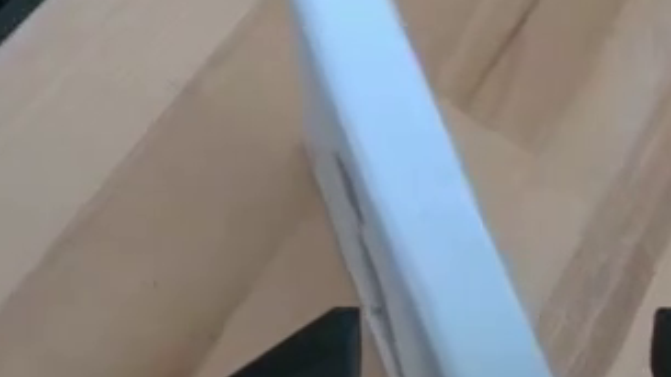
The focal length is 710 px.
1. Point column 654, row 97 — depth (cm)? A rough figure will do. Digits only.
21
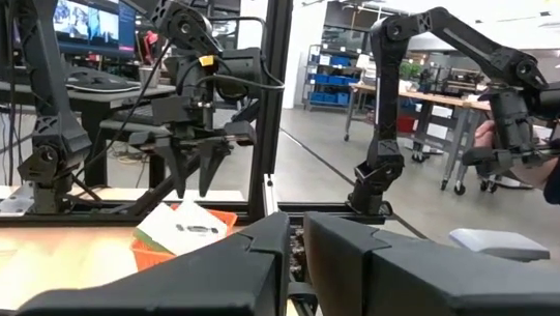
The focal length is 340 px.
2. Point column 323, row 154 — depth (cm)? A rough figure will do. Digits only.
434
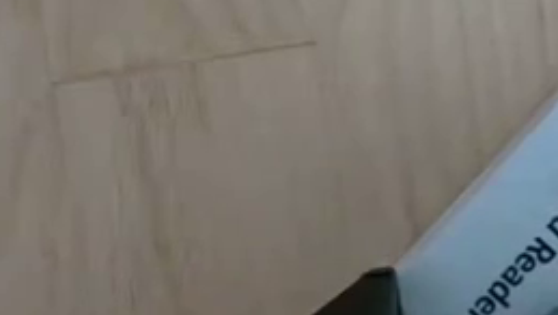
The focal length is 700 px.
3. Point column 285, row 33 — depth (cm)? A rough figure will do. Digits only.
12
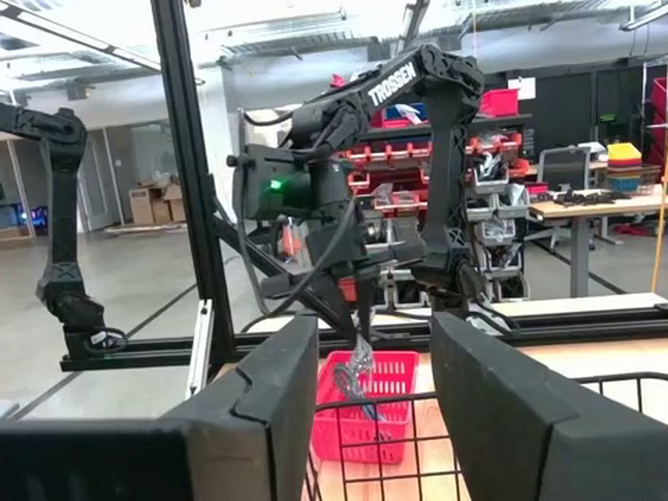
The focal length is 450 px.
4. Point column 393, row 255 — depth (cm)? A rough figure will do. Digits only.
54
